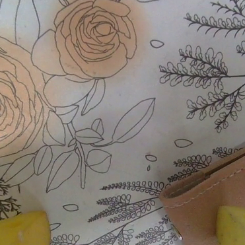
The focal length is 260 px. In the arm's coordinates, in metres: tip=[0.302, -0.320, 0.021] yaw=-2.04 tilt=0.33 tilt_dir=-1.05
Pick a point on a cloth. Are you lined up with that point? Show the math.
Cloth: at (231, 8)
Going straight down, the gripper lands at: (129, 214)
Offset right in the picture ≈ 0.036 m
Offset up in the picture ≈ 0.074 m
Picture right, in the arm's axes = (cos(yaw), sin(yaw)) = (cos(-2.04), sin(-2.04)) = (-0.452, -0.892)
Picture up, in the arm's axes = (-sin(yaw), cos(yaw)) = (0.892, -0.452)
Move = offset right · picture right + offset up · picture up = 0.036 · (-0.452, -0.892) + 0.074 · (0.892, -0.452) = (0.050, -0.066) m
Target = tip + move = (0.302, -0.320) + (0.050, -0.066) = (0.352, -0.386) m
Length of the move = √(0.050² + (-0.066)²) = 0.083 m
Lined up (within 0.02 m)? 0.083 ≥ 0.02, so no
